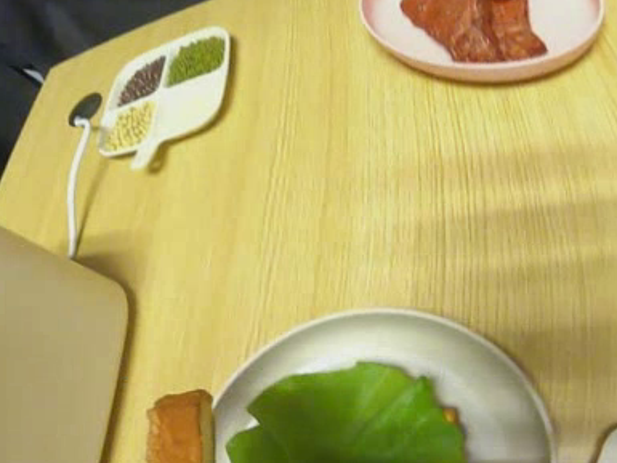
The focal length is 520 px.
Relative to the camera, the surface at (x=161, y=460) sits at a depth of 127 millimeters.
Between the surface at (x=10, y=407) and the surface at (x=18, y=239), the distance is 122 millimeters.
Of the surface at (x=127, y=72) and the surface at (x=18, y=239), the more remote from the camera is the surface at (x=127, y=72).
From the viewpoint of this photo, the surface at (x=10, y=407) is 257 millimeters away.
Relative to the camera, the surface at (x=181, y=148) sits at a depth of 468 millimeters.
